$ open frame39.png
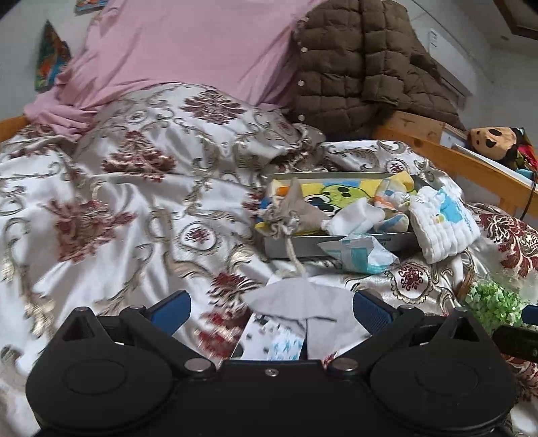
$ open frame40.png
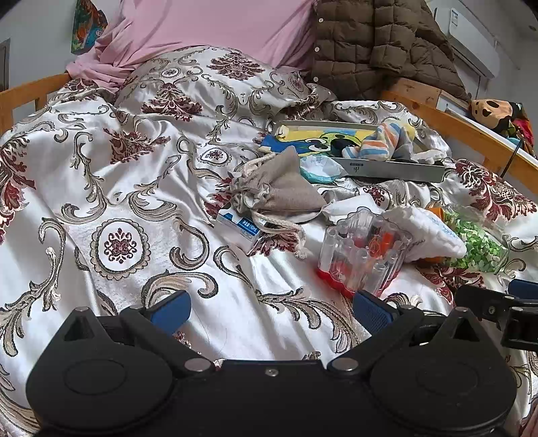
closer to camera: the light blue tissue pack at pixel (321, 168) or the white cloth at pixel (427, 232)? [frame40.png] the white cloth
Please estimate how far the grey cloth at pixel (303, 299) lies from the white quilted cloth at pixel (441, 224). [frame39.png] 233 millimetres
